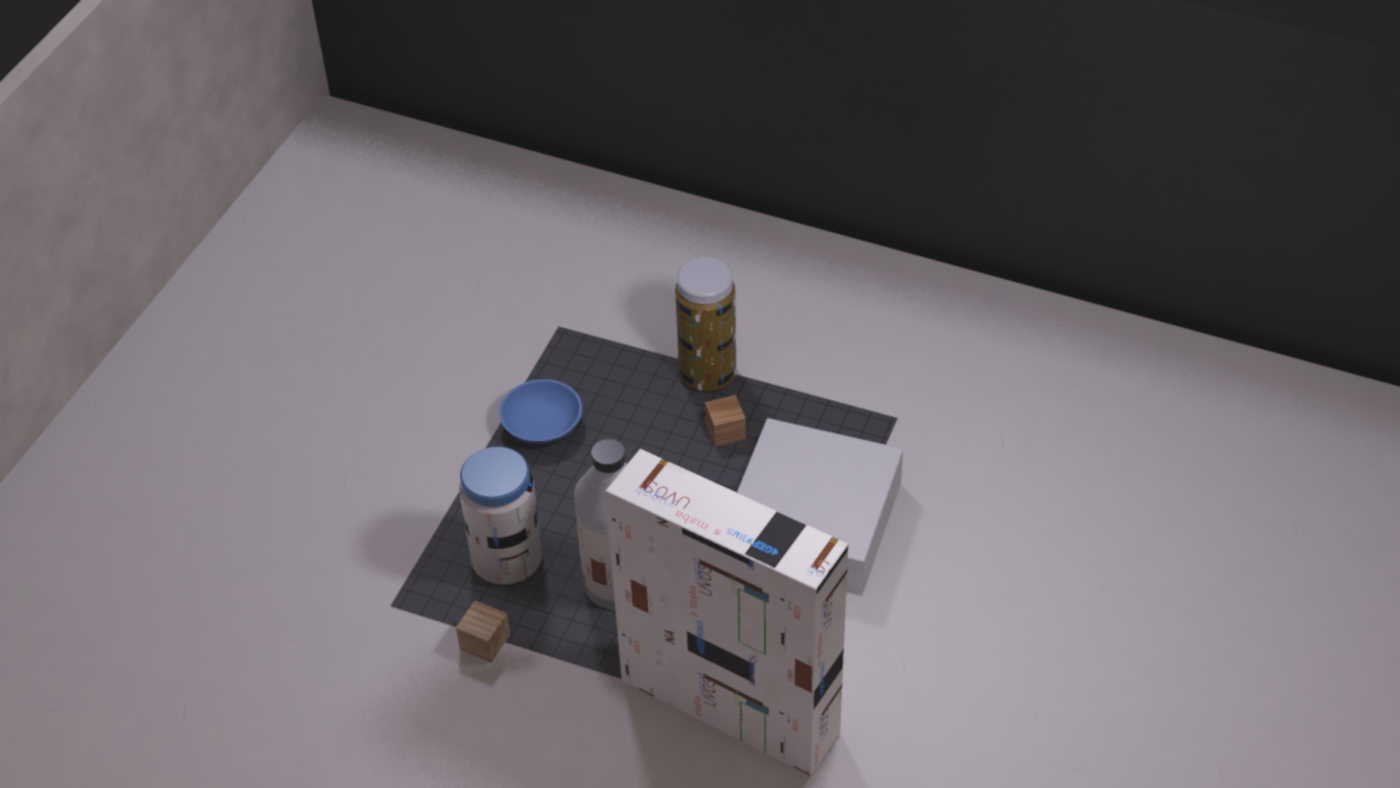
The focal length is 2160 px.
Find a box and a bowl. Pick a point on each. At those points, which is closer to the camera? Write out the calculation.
Box: pixel (728, 609), depth ≈ 184.7 cm
Bowl: pixel (540, 411), depth ≈ 226.3 cm
Depths: 184.7 < 226.3
Answer: box
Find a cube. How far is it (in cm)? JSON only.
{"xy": [725, 420], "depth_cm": 220.9}
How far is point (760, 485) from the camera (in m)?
2.12
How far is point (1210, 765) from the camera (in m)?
1.96
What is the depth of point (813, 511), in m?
2.10
